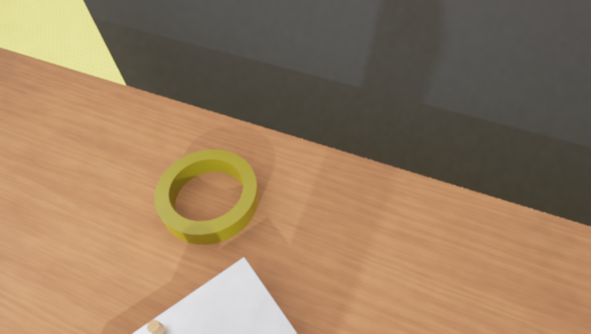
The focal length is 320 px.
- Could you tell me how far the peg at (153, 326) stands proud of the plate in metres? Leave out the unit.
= 0.014
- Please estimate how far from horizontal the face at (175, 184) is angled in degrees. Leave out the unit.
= 90
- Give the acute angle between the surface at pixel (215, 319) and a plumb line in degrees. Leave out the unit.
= 90
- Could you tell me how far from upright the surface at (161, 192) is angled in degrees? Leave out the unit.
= 90
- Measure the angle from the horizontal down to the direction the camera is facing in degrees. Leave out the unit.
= 54
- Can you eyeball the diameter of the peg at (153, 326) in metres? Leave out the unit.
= 0.009
